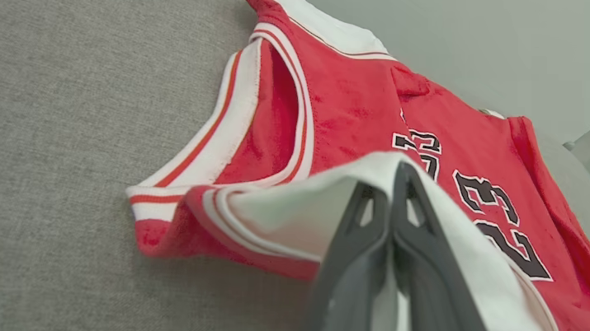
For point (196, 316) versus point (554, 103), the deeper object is point (554, 103).
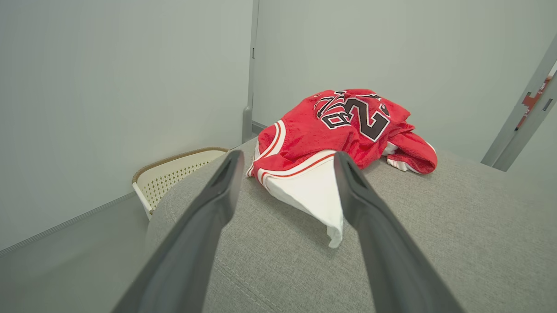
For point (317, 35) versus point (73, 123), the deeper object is point (317, 35).
